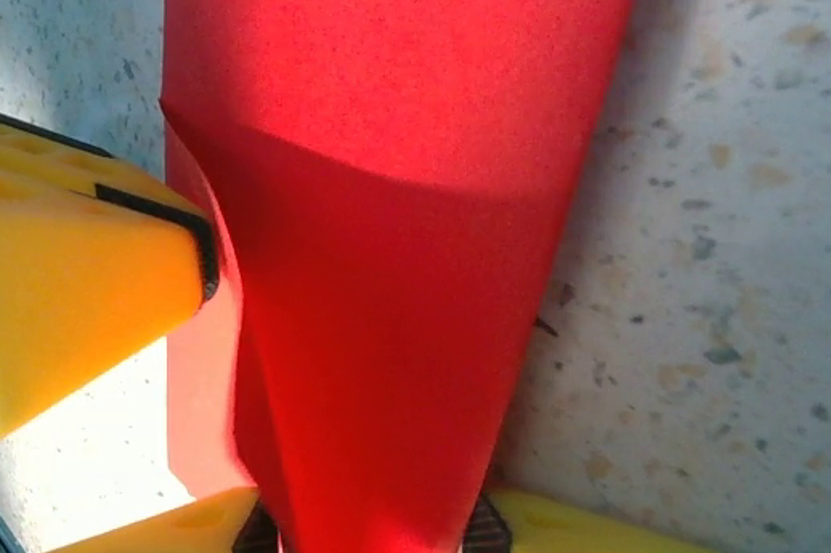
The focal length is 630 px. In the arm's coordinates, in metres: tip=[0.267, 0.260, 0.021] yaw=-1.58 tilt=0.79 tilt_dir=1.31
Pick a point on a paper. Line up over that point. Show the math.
Paper: at (409, 137)
Where the gripper would land: (389, 506)
Offset right in the picture ≈ 0.001 m
Offset up in the picture ≈ 0.055 m
Picture right, in the arm's axes = (cos(yaw), sin(yaw)) = (cos(-1.58), sin(-1.58)) = (-0.009, -1.000)
Picture up, in the arm's axes = (-sin(yaw), cos(yaw)) = (1.000, -0.009)
Move = offset right × picture right + offset up × picture up = 0.001 × (-0.009, -1.000) + 0.055 × (1.000, -0.009) = (0.055, -0.001) m
Goal = tip + move = (0.267, 0.260) + (0.055, -0.001) = (0.322, 0.259) m
Length of the move = √(0.055² + (-0.001)²) = 0.055 m
Lined up before moving (within 0.02 m)? 0.055 ≥ 0.02, so no
